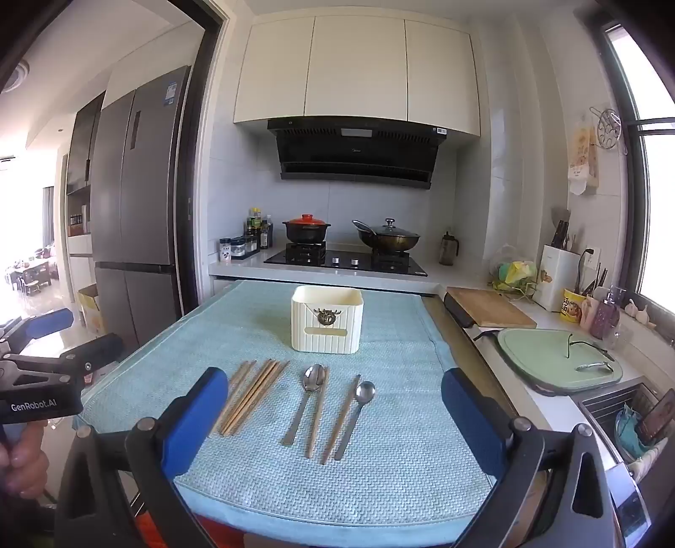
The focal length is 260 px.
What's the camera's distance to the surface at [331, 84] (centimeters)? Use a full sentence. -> From the lens, the surface at [331, 84] is about 95.6 cm away.
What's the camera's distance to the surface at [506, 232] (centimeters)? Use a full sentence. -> From the lens, the surface at [506, 232] is about 97.4 cm away.
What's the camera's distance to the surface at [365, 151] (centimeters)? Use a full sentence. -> From the lens, the surface at [365, 151] is about 123.7 cm away.
